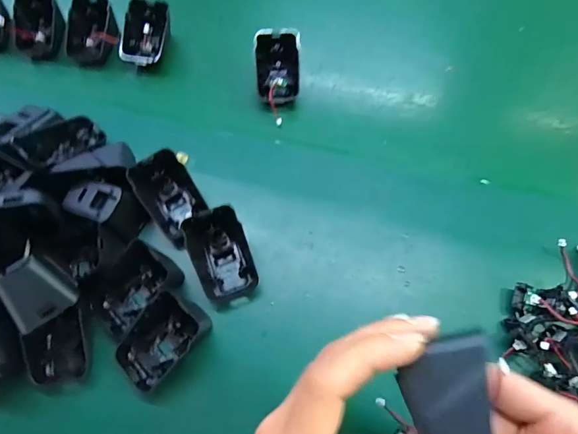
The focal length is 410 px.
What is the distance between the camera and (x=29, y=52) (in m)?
0.45

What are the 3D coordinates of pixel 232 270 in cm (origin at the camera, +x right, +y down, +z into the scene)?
(-4.7, 4.4, 33.7)

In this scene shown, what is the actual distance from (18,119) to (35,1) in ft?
0.53

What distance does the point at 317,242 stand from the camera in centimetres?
34.3

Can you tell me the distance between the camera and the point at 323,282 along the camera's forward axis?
329mm

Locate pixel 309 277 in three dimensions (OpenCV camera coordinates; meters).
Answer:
(0.017, 0.049, 0.332)

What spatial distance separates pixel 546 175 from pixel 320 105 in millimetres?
650

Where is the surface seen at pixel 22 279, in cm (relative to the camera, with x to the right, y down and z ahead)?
(-17.4, 4.1, 26.4)

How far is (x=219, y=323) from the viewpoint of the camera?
0.32 meters

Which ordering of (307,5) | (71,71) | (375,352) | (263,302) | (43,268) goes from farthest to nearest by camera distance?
1. (307,5)
2. (71,71)
3. (263,302)
4. (43,268)
5. (375,352)

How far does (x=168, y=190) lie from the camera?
35.2 cm

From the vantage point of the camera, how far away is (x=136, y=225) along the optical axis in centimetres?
34.5

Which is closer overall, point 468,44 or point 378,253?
point 378,253

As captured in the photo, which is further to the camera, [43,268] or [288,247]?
[288,247]

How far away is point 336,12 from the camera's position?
0.66 m

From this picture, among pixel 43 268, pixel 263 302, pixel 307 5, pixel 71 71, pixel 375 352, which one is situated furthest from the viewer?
pixel 307 5

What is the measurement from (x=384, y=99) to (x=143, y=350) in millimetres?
322

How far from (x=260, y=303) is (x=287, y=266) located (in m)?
0.04

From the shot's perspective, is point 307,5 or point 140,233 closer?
point 140,233

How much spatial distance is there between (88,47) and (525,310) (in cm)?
48.2

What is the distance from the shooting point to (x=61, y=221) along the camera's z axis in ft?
1.06

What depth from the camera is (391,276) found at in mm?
325

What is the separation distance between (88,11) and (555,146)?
32.73 inches
